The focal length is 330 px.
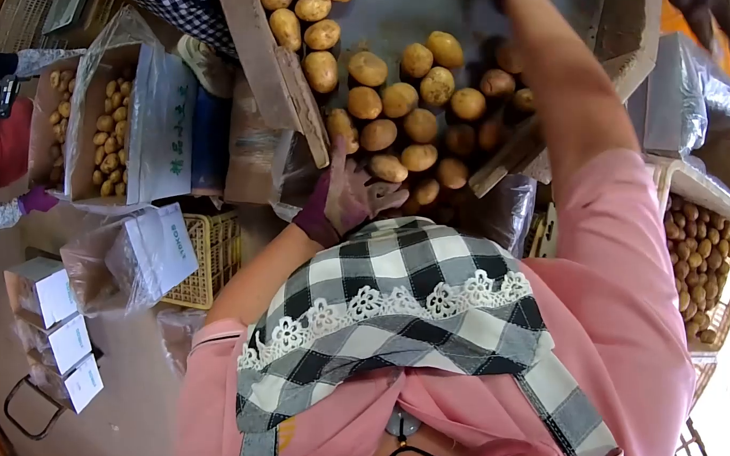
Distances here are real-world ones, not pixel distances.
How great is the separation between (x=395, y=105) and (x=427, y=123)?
0.050 m

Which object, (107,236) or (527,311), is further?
(107,236)

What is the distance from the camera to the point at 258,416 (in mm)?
181

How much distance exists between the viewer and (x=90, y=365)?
1267 millimetres

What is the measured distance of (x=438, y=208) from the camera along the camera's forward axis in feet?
2.370

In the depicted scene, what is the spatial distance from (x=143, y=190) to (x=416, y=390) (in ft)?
2.497

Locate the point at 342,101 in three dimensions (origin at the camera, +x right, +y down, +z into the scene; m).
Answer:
(-0.031, -0.179, 0.442)

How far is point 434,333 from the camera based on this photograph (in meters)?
0.189

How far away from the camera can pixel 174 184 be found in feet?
2.614

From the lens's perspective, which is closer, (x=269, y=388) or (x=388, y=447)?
(x=388, y=447)

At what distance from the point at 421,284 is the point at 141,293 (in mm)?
825

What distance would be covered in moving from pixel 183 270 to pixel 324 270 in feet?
2.956

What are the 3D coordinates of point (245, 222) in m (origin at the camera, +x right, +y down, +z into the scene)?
(-0.529, -0.027, 1.400)

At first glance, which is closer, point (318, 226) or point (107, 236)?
point (318, 226)

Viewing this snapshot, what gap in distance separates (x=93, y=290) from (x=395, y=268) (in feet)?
3.646

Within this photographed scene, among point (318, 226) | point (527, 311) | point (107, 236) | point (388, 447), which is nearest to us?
point (388, 447)

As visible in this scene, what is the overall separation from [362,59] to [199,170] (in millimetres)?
694

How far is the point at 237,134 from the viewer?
82.4cm

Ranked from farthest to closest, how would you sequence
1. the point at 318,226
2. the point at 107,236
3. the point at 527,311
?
the point at 107,236 → the point at 318,226 → the point at 527,311

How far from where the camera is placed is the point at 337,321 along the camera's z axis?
8.37 inches

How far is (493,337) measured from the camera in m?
0.182

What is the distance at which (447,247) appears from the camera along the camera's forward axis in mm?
252

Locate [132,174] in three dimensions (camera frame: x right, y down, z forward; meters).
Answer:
(-0.521, -0.130, 0.604)
